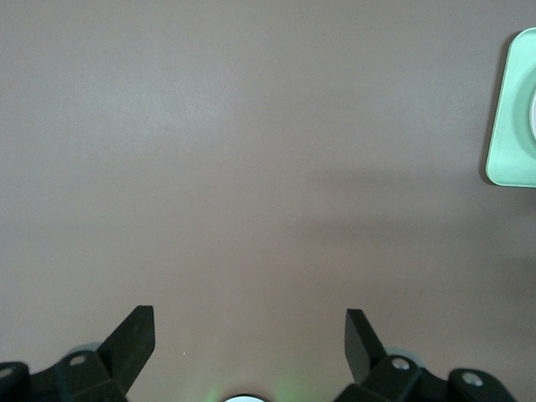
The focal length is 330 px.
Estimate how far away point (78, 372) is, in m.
0.10
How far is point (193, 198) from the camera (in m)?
0.61
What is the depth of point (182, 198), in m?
0.61
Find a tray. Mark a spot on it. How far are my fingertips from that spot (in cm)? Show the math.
Where the fingertips would meet: at (250, 327), depth ≈ 16.4 cm
Tray: at (511, 167), depth ≈ 59.0 cm
Forward = object depth - fingertip depth = 59.0 - 16.4 = 42.6 cm
Right of the fingertips ≈ 45.2 cm
Down from the fingertips ≈ -13.1 cm
Straight-line distance = √(forward² + right² + down²) = √(42.6² + 45.2² + (-13.1)²) = 63.5 cm
